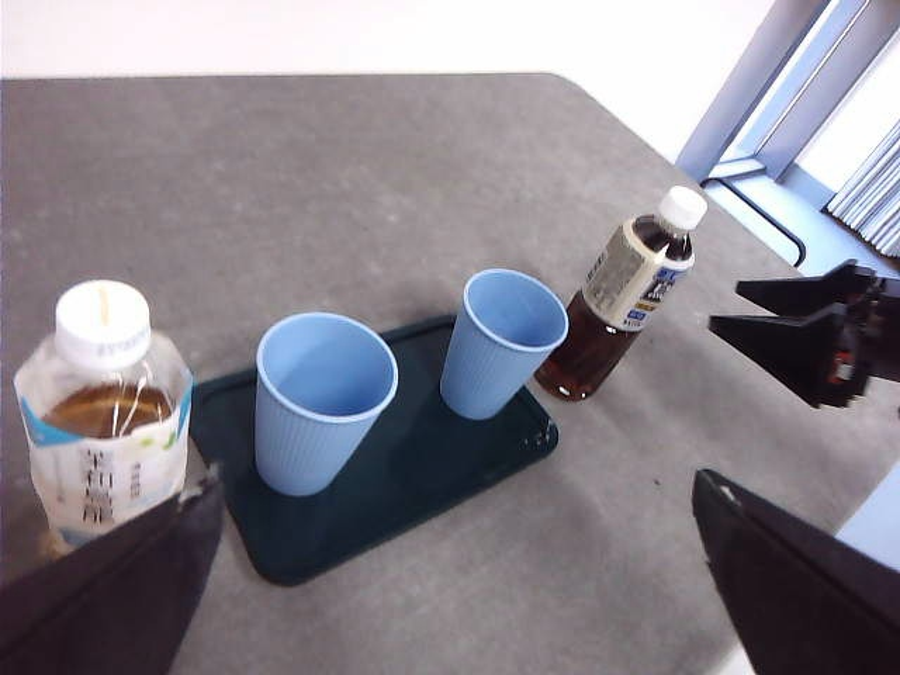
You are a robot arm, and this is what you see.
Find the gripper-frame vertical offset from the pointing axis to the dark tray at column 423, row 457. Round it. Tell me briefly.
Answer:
Move the gripper 19 cm down.
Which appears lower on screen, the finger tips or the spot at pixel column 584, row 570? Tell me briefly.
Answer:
The spot at pixel column 584, row 570 is lower in the picture.
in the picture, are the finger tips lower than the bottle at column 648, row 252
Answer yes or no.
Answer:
Yes.
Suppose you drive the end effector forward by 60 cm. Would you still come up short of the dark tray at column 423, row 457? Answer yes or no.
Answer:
no
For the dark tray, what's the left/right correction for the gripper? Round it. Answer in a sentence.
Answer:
The lateral offset of the dark tray from the gripper fingertips is 3 cm to the left.
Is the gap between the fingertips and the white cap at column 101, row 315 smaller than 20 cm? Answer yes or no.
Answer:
yes
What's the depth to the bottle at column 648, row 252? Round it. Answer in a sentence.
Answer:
The bottle at column 648, row 252 appears at a camera distance of 46 cm.
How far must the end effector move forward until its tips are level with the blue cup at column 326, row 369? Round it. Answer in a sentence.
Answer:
Moving straight along its axis, the tool tip reaches the level of the blue cup at column 326, row 369 after 29 cm.
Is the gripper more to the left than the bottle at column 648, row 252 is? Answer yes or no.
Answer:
yes
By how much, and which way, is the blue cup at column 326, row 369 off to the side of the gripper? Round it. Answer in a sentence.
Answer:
Lining my fingers up with the blue cup at column 326, row 369 takes a sideways move of 9 cm to the left.
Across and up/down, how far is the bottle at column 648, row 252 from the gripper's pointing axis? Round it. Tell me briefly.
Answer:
You'd move 13 cm to the right and 3 cm down.
